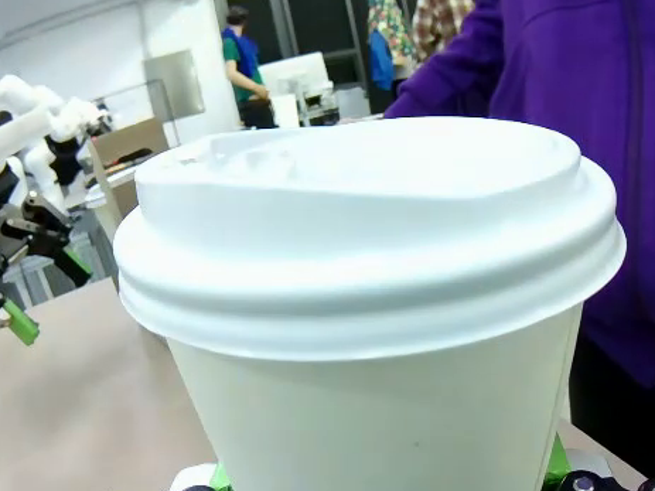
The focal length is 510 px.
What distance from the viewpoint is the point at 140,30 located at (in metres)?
5.349

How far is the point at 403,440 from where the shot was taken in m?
0.068

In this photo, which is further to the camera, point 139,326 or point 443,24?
point 443,24

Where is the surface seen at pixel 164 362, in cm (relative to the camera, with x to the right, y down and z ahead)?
(-16.1, 11.3, 47.9)

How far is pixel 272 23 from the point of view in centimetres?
578.3

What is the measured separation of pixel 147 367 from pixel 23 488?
0.179 metres

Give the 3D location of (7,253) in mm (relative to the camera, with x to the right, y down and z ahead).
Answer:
(-275, 3, 384)

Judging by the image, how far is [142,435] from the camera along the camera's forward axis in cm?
37.2

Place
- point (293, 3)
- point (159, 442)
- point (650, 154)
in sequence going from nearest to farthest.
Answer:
point (650, 154)
point (159, 442)
point (293, 3)

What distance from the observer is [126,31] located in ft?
17.409

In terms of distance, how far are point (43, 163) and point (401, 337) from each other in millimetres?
2854

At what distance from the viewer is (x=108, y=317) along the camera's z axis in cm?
62.9

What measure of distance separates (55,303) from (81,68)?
18.058 ft

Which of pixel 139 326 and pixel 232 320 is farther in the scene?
pixel 139 326

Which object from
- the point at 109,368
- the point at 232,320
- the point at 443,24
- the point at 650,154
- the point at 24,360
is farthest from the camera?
the point at 443,24

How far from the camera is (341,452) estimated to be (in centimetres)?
7.0

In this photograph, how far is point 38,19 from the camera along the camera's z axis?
15.485 ft

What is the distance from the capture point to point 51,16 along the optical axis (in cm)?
482.0

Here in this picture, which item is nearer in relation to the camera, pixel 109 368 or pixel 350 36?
pixel 109 368

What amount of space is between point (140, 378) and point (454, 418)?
44.9 cm

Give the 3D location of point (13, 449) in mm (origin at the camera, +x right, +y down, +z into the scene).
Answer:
(-292, 179, 383)

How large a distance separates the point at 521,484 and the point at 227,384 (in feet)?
0.183

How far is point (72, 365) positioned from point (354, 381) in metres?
0.554
